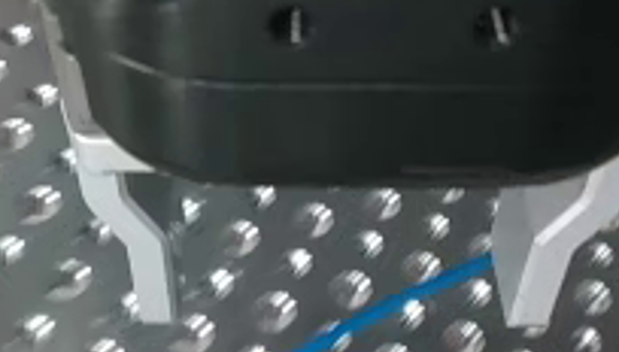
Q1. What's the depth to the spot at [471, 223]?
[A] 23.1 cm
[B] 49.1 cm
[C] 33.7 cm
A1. A

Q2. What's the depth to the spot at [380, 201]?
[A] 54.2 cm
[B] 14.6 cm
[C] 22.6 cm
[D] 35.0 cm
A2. C

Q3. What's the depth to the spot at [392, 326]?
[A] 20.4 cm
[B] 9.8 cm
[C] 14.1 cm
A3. A

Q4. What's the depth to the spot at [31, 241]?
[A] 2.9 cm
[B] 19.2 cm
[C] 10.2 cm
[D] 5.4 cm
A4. B

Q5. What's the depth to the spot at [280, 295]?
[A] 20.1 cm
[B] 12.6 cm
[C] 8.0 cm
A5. A

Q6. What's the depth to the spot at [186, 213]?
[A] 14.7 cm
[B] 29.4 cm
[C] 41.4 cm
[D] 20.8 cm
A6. D

